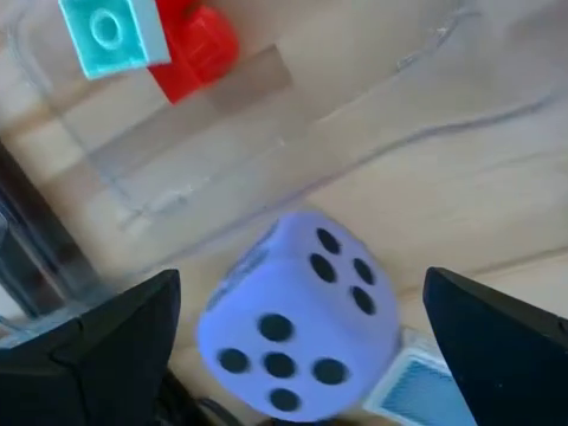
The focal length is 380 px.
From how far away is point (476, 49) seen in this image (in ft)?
0.59

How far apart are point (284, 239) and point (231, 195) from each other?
0.203ft

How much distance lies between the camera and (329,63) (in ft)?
0.64

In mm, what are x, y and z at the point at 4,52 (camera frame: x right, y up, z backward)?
(-174, 99, -229)

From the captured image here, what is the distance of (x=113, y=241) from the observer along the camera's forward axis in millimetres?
277

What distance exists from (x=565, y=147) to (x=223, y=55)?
17.1 centimetres

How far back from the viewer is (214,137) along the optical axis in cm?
22.4

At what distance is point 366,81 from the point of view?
19.5 centimetres

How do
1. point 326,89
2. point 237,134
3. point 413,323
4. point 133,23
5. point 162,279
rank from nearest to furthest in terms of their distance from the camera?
1. point 162,279
2. point 133,23
3. point 326,89
4. point 237,134
5. point 413,323

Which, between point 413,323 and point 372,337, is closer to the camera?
point 372,337

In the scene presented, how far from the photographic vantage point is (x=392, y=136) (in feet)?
0.67

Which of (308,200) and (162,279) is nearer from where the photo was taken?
(162,279)

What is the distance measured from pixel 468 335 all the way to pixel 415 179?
13.5cm

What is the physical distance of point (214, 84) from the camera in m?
0.21

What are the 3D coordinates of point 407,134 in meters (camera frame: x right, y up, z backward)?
(0.064, 0.041, -0.202)

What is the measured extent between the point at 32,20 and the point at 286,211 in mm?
186

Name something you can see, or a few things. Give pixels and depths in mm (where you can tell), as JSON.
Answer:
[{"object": "teal brick", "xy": [110, 33], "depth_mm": 157}, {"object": "clear tray", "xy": [243, 142]}, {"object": "red brick", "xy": [195, 59], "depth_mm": 175}, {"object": "purple die", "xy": [296, 320], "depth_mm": 166}]

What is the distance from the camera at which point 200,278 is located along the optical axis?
10.76 inches
